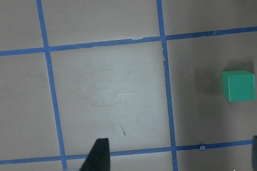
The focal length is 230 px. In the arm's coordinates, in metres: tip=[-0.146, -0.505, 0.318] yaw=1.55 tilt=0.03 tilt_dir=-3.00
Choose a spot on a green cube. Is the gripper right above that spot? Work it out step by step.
Green cube: pixel (239, 85)
Going straight down, the gripper lands at: (168, 72)
Offset right in the picture: about 0.128 m
Offset up in the picture: about -0.019 m
Picture right, in the arm's axes = (cos(yaw), sin(yaw)) = (cos(1.55), sin(1.55)) = (0.021, 1.000)
Picture up, in the arm's axes = (-sin(yaw), cos(yaw)) = (-1.000, 0.021)
Move = offset right * picture right + offset up * picture up = 0.128 * (0.021, 1.000) + (-0.019) * (-1.000, 0.021) = (0.022, 0.128) m
New position = tip + move = (-0.146, -0.505) + (0.022, 0.128) = (-0.124, -0.377) m
Length of the move = sqrt(0.022^2 + 0.128^2) = 0.130 m
Lined up (within 0.02 m)? 0.130 >= 0.02, so no
